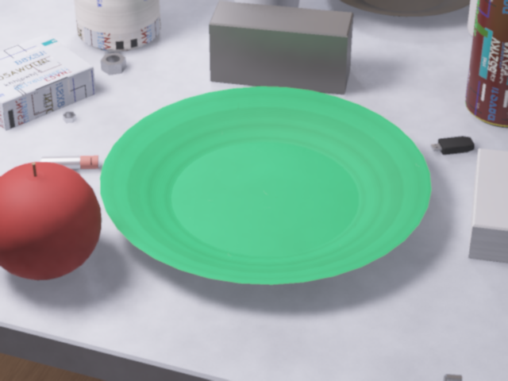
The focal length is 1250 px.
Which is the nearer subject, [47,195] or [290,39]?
[47,195]

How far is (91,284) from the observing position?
863 mm

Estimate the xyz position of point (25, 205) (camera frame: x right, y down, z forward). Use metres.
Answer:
(-0.149, 0.010, 0.820)

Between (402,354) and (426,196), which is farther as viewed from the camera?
(426,196)

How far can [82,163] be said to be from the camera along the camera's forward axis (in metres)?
0.964

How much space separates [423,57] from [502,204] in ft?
0.838

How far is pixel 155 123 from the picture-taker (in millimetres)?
986

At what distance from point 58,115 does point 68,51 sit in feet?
0.206

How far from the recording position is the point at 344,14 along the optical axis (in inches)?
41.30

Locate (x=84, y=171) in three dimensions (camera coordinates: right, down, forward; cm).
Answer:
(-13.1, -1.4, 96.8)

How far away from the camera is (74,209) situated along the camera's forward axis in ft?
2.717

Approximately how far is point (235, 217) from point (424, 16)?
0.322 metres

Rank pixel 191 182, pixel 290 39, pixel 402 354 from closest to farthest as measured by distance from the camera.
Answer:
pixel 402 354
pixel 191 182
pixel 290 39

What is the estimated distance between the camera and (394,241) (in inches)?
34.09

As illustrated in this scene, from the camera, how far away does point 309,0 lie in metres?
1.189

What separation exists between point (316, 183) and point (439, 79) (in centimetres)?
19.2

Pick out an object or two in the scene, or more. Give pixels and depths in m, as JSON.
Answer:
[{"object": "plate", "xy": [265, 185], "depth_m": 0.948}, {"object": "plug", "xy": [453, 145], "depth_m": 0.985}]

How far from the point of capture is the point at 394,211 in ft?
2.974
